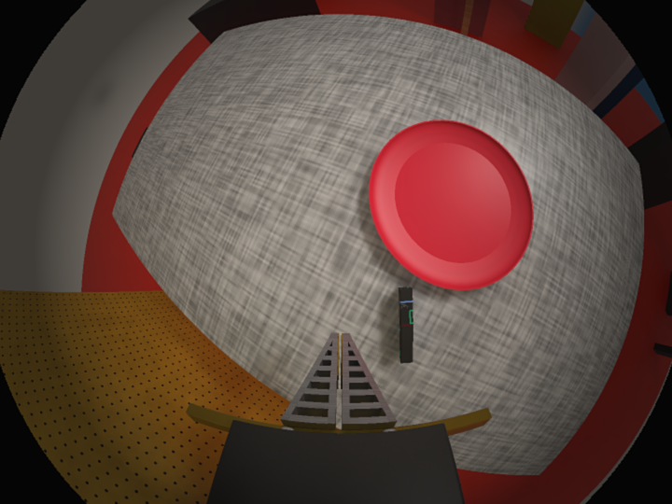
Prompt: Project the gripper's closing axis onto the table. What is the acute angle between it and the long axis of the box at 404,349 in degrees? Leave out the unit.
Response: 86

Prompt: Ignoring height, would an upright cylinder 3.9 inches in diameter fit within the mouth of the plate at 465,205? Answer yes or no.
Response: Yes

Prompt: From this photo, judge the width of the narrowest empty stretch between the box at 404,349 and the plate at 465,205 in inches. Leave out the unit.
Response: 0.4

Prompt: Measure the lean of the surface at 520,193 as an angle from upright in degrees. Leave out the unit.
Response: 68

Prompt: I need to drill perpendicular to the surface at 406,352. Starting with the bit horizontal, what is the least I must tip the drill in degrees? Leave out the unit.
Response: 89

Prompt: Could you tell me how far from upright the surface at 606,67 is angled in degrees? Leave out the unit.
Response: 0

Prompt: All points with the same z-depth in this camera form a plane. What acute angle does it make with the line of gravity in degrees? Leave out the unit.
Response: 76

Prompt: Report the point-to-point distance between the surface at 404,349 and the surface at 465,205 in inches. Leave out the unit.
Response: 5.5

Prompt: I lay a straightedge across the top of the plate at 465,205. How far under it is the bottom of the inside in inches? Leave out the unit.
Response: 0.4

